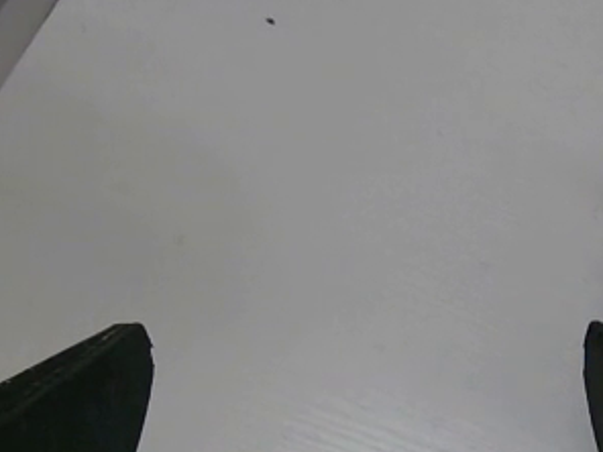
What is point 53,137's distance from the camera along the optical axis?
0.380 meters

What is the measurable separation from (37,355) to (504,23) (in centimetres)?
32.0

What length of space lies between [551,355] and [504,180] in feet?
0.326

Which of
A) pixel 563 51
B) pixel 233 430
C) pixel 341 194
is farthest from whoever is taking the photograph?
pixel 563 51

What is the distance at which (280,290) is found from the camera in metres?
0.376

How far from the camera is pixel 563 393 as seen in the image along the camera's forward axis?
15.30 inches

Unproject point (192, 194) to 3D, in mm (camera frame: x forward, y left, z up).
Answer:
(384, 50, 14)

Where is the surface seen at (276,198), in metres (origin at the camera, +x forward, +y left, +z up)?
(0.394, 0.011, 0.013)

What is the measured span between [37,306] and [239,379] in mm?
90

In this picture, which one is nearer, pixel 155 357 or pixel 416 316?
pixel 155 357

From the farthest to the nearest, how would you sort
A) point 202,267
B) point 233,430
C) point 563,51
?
point 563,51, point 202,267, point 233,430

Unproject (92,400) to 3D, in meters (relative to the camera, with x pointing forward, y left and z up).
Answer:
(0.125, 0.032, -0.027)

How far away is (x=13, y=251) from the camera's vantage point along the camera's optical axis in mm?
354

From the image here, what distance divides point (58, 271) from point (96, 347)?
0.235m

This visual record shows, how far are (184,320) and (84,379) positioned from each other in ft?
0.783

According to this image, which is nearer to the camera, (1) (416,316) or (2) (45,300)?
(2) (45,300)

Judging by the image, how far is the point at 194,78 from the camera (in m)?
0.410

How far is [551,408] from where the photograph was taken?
15.12 inches

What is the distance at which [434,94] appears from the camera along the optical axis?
0.442 m

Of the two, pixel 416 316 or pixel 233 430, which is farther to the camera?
pixel 416 316

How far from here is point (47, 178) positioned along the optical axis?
14.60 inches

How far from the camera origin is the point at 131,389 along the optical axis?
0.143 m

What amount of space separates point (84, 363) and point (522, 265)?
0.325 meters
